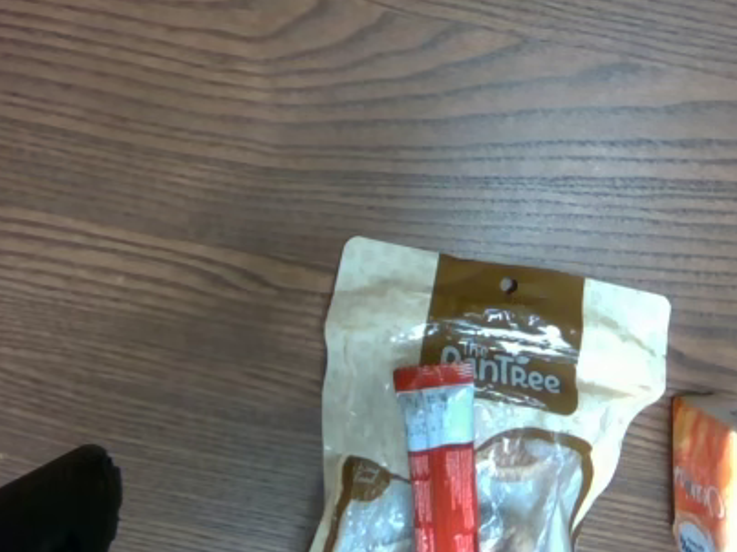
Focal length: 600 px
Question: How far does the hand need to go straight ahead to be even with the snack bag at (558, 335), in cm?
Answer: Approximately 15.5 cm

Question: How should I move, left or right, to get my gripper in line with the snack bag at (558, 335)?
Answer: Right

